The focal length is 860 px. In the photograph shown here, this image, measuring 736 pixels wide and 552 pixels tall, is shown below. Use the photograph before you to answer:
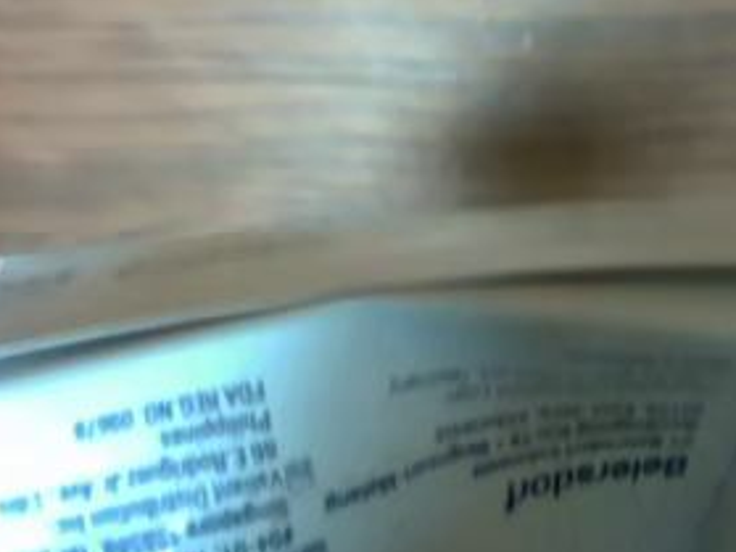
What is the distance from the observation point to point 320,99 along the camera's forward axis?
0.20 metres

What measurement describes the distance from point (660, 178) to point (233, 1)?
4.24 inches

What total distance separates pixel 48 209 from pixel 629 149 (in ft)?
0.48

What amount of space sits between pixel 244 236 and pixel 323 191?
0.075ft

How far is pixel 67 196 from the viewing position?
224 millimetres

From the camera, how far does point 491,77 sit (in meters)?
0.20

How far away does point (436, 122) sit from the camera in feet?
0.66

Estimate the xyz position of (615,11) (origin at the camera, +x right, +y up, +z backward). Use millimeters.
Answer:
(56, 59, -187)

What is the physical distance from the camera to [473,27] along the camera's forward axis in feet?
0.64

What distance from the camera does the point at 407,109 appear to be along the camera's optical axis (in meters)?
0.20

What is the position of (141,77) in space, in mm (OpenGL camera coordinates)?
(-54, 47, -212)

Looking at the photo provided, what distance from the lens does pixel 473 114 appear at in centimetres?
19.9

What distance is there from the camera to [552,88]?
19.4 centimetres

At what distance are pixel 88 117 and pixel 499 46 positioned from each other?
0.10m

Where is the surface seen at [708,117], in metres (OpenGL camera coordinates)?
(0.078, 0.036, -0.189)

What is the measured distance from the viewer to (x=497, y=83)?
0.20m
